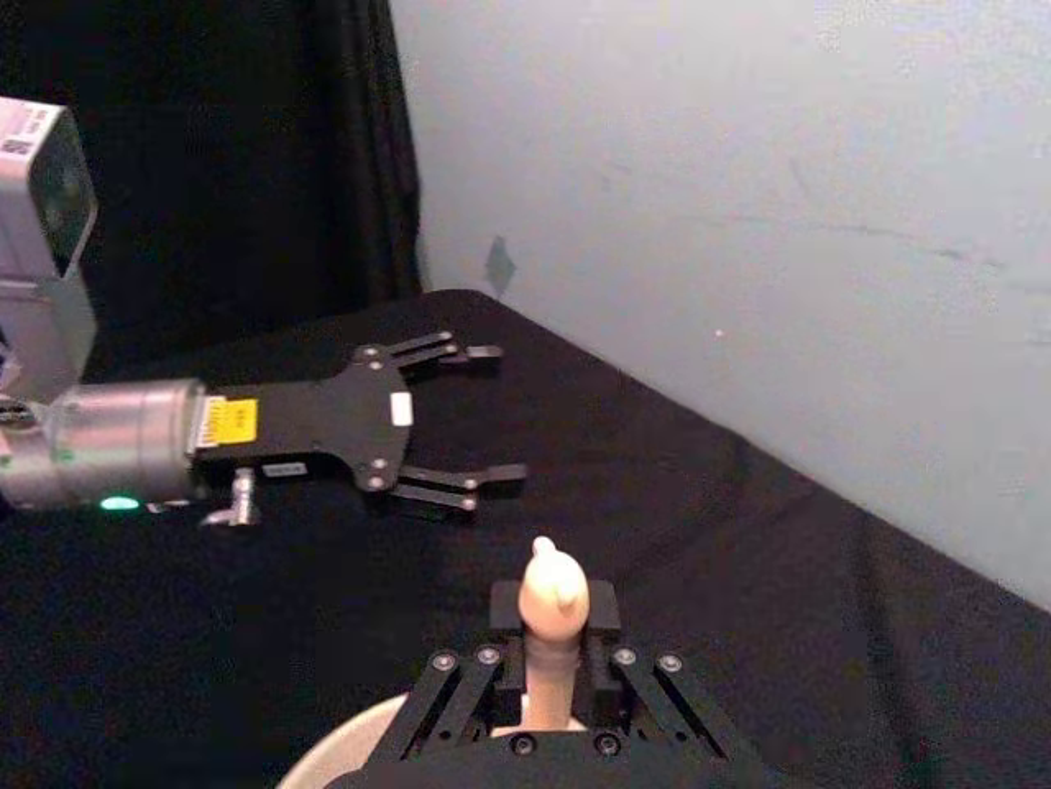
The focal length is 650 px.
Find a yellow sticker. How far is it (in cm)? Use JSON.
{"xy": [232, 419], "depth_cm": 29.6}
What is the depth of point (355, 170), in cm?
84.7
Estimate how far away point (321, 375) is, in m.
0.643
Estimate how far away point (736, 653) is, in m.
0.334
